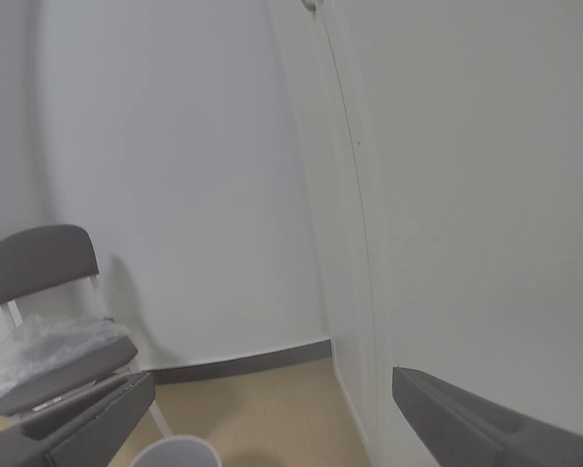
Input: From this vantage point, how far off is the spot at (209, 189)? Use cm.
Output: 90.5 centimetres
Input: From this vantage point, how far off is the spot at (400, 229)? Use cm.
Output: 26.7 centimetres
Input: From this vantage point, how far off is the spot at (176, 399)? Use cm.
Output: 90.0 centimetres
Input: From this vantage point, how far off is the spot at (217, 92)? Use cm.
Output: 85.2 centimetres
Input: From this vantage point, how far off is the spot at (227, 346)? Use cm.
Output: 100.8 centimetres
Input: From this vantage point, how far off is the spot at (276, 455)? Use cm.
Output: 63.1 centimetres
